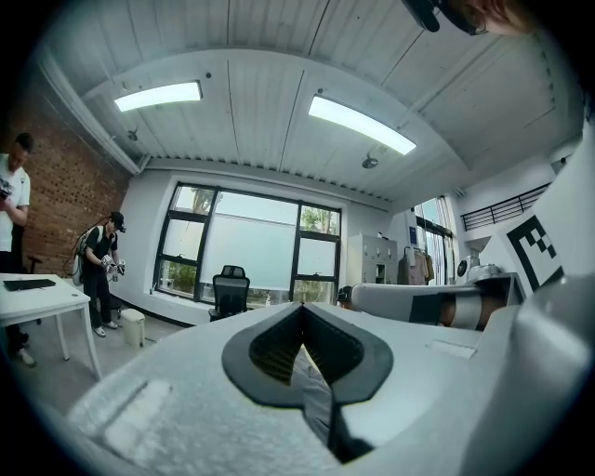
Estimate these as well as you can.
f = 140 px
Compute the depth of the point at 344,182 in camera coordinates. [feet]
About 8.3ft from the camera.

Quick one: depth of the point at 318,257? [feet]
Its depth is about 8.8ft.

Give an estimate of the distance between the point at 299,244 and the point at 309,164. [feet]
Just about 4.8ft.

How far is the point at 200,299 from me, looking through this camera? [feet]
Estimated at 6.6ft.

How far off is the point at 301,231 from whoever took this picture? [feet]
8.8ft or so.

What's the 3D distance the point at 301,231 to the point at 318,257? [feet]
Around 2.0ft.

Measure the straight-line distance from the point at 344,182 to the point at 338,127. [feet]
I get 4.0ft.

